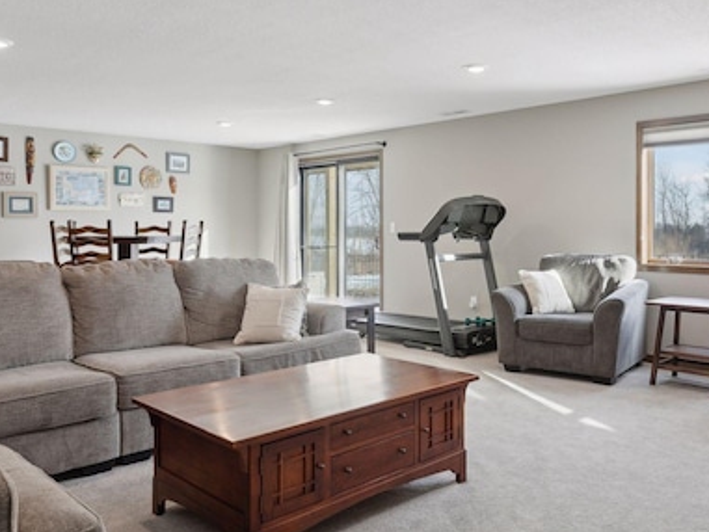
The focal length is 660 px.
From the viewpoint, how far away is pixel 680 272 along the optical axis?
5278 mm

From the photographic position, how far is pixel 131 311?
12.9 ft

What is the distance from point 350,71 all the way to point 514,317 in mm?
2290

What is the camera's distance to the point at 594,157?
18.9 ft

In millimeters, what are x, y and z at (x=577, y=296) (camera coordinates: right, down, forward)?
(1855, 252, 5391)

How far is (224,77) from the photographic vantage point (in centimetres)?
503

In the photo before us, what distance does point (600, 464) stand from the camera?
3207 millimetres

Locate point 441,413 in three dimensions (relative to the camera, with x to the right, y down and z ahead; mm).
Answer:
(397, 662, 2980)

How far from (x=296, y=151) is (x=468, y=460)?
20.4ft

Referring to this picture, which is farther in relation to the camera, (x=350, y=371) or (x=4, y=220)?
(x=4, y=220)

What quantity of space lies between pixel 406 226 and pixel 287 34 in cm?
390

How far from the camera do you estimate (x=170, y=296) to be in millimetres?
4139

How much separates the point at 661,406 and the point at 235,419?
2948mm

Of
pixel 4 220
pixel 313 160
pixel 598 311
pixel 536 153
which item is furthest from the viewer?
pixel 313 160

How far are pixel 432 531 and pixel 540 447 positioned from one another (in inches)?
44.4

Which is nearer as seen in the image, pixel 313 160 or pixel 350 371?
pixel 350 371

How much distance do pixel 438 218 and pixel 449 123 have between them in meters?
1.71

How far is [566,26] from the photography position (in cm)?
367

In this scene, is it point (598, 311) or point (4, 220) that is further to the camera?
point (4, 220)

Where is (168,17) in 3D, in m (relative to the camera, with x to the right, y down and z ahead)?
(-1.01, -1.36, 3.63)

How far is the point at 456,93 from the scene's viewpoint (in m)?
5.61

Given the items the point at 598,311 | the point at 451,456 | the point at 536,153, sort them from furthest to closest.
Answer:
1. the point at 536,153
2. the point at 598,311
3. the point at 451,456

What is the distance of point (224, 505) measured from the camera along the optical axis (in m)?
2.45
